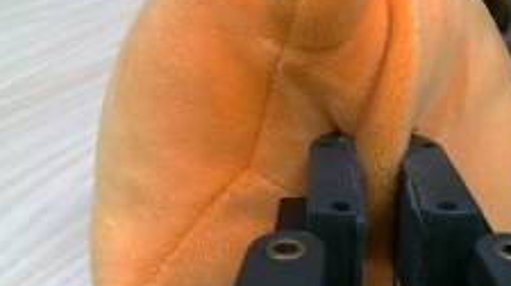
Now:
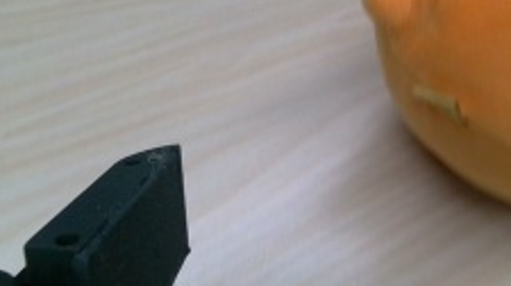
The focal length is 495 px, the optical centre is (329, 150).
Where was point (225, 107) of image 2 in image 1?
out of view
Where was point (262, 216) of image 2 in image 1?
out of view
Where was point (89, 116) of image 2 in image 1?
out of view
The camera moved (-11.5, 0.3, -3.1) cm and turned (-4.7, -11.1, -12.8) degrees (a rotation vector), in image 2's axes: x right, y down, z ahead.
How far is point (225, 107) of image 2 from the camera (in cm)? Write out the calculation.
Same point in image 1: out of view, so can't triangulate
Estimated depth ≈ 23.7 cm
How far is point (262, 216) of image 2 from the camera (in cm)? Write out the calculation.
Same point in image 1: out of view, so can't triangulate
Estimated depth ≈ 20.2 cm
